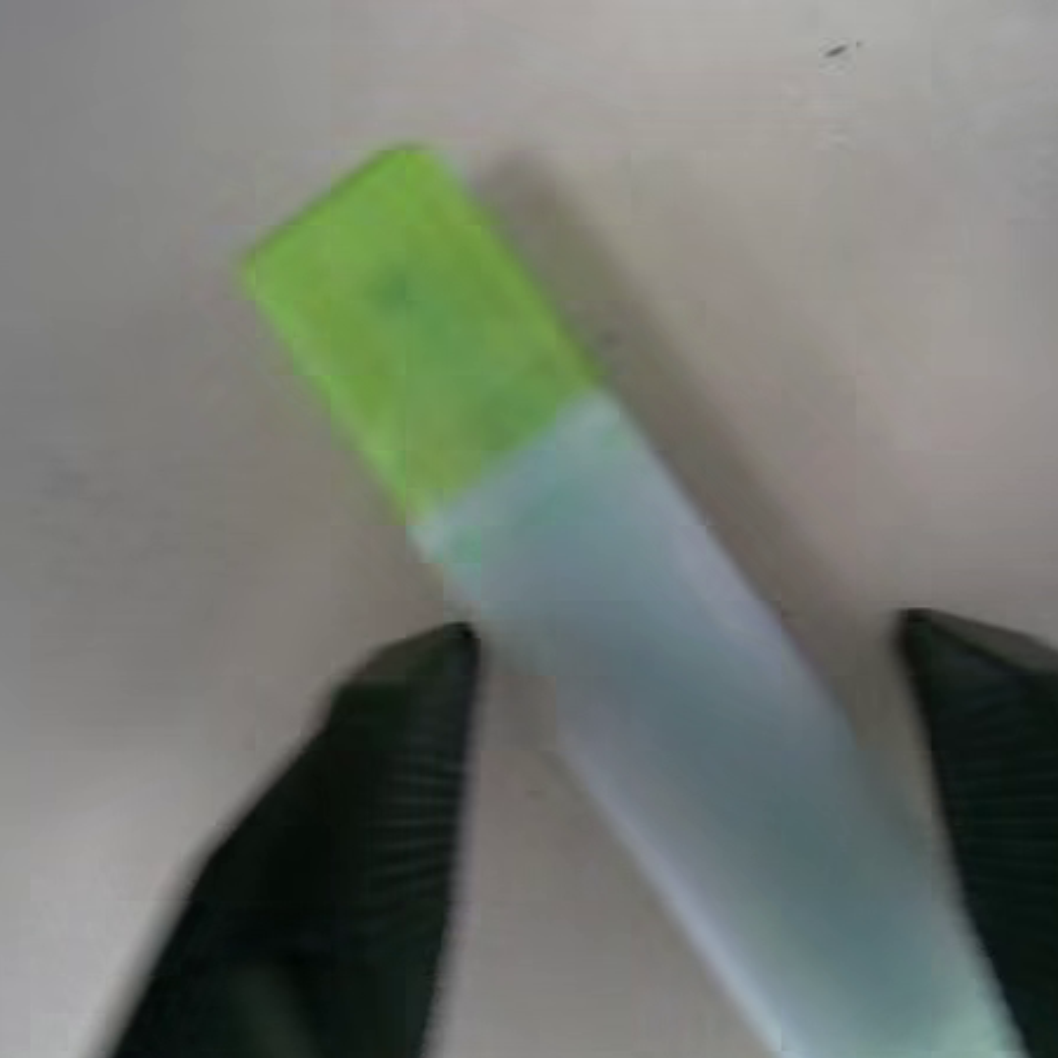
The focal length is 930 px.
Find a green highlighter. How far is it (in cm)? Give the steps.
Location: (721, 763)
Edges: (561, 718), (747, 587)
Size in the image = sqrt((747 - 561)^2 + (718 - 587)^2) = 228 px
Real size: about 2.3 cm
Depth = focal length * real size / size in the image = 930 * 2.3 / 228 = 9.4 cm
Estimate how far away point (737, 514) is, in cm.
10.0
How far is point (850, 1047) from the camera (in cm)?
8.4
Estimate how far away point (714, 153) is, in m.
0.106
